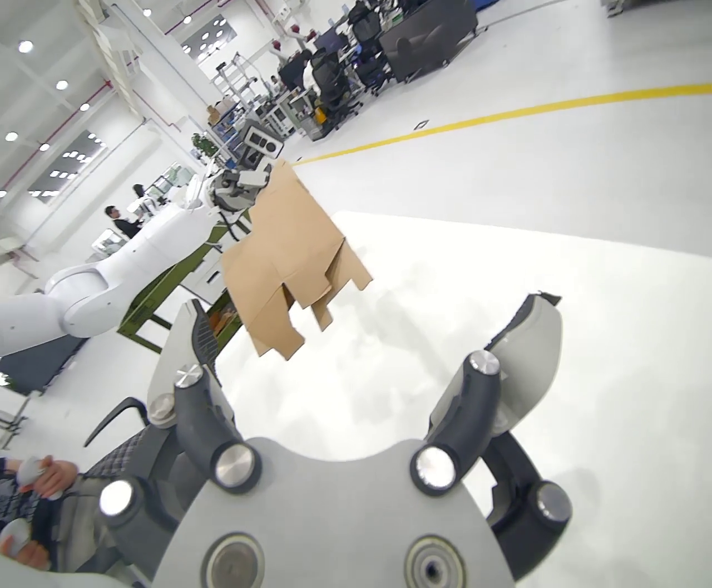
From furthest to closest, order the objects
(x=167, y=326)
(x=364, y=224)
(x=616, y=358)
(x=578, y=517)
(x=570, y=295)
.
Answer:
(x=167, y=326), (x=364, y=224), (x=570, y=295), (x=616, y=358), (x=578, y=517)

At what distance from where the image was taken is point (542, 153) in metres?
1.323

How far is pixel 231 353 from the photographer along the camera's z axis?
0.699m

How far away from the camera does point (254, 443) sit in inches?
2.38

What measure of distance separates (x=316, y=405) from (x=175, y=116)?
19.326ft

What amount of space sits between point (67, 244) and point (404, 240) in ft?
18.873

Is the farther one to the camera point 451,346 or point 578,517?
point 451,346

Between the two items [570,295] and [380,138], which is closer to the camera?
[570,295]

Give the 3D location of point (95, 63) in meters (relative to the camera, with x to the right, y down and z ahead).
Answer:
(-4.361, -3.684, 4.060)

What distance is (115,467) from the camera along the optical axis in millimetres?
641

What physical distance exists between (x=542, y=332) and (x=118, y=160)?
610.9 cm

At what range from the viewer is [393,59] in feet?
9.099

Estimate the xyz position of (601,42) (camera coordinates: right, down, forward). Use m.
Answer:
(1.694, -1.575, 1.541)

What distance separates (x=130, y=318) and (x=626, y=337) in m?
1.146

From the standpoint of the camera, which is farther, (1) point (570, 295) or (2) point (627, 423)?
(1) point (570, 295)

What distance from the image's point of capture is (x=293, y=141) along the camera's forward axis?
4539mm

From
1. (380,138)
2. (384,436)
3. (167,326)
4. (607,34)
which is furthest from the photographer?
(380,138)

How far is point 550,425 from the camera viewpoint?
0.810 ft

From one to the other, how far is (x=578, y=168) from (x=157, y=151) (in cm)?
586.4

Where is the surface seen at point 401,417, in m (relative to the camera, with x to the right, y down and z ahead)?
(0.069, 0.184, 0.345)

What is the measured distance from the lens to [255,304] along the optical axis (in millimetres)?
302

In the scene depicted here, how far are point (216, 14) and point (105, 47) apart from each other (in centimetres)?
237.9

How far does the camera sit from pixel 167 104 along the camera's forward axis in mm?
4371
